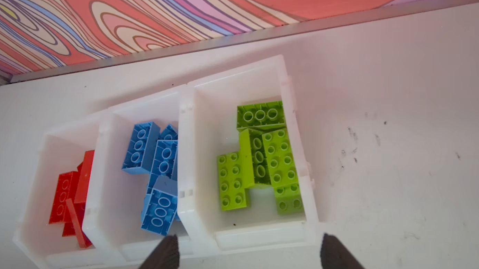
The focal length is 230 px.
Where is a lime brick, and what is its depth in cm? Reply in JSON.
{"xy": [255, 177], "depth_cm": 26.9}
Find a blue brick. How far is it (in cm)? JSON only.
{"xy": [138, 163], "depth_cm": 30.8}
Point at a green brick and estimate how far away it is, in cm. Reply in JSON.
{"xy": [235, 197], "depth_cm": 26.9}
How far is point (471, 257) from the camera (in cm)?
21.0
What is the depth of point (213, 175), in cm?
27.8
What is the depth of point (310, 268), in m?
0.245
